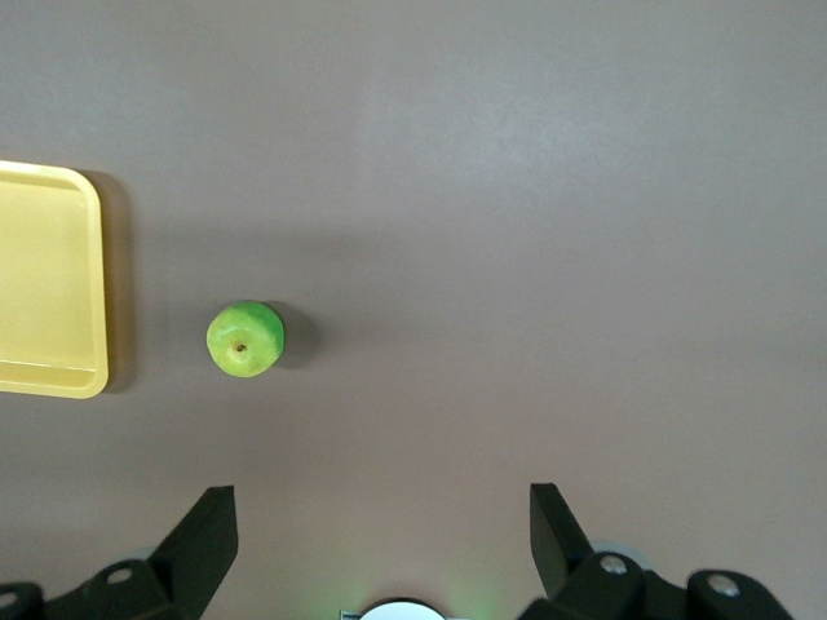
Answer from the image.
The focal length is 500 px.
> 200 millimeters forward along the gripper axis — would that still leave it short of the apple? Yes or no?
yes
> is the apple on the gripper's right side
Yes or no?
no
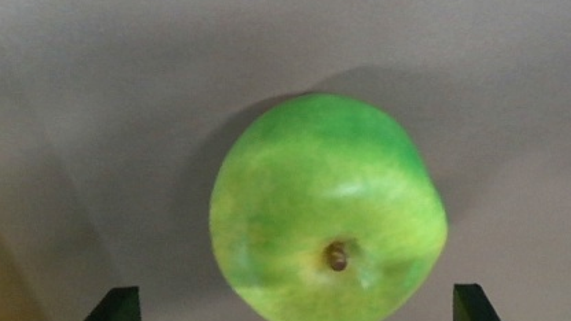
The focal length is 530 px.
> is the apple on the gripper's right side
Yes or no?
yes
